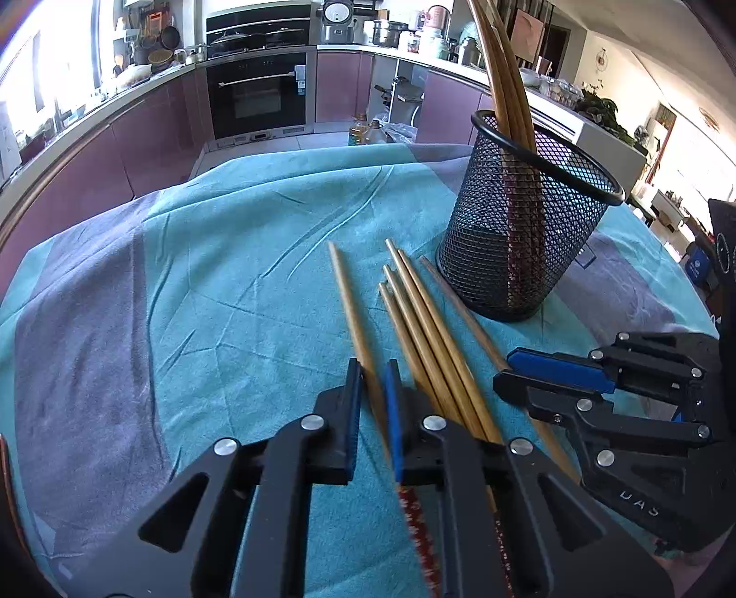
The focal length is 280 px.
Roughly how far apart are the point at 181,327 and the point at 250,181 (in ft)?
0.404

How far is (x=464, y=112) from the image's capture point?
32.79 inches

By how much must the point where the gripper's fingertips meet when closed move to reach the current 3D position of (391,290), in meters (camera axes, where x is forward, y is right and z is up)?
(0.018, 0.011, 0.038)

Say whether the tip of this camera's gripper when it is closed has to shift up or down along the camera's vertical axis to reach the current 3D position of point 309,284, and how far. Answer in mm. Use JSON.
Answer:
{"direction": "up", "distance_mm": 42}

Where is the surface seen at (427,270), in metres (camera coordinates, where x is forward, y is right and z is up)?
(0.160, 0.033, 0.016)

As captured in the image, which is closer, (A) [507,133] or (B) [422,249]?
(A) [507,133]

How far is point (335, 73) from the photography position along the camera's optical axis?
156.2 centimetres

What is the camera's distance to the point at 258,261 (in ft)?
0.497

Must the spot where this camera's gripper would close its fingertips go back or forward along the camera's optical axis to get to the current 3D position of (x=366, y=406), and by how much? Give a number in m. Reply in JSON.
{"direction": "back", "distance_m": 0.021}

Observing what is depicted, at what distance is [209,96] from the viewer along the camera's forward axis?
4.470 ft

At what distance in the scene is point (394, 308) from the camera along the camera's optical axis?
140mm

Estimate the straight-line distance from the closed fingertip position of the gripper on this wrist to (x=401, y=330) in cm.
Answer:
2.4

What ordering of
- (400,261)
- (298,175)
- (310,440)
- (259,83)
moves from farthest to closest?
(259,83) → (298,175) → (400,261) → (310,440)

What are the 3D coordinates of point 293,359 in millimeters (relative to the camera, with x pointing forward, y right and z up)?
(119, -34, -27)

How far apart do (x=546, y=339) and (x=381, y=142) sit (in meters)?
1.625

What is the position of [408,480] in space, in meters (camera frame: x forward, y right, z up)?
(0.062, 0.010, -0.047)

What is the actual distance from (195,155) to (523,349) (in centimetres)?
211.7

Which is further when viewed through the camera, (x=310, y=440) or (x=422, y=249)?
(x=422, y=249)

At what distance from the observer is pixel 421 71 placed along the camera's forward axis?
1041mm

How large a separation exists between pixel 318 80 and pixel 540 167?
216.9cm

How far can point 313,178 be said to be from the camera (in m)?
0.197

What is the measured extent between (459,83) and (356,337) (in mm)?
1097

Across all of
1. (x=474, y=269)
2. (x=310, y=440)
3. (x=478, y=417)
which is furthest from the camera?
(x=474, y=269)

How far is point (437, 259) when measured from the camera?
0.165 metres

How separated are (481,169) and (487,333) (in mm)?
81

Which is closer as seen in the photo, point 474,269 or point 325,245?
point 474,269

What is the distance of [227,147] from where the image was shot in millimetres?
1737
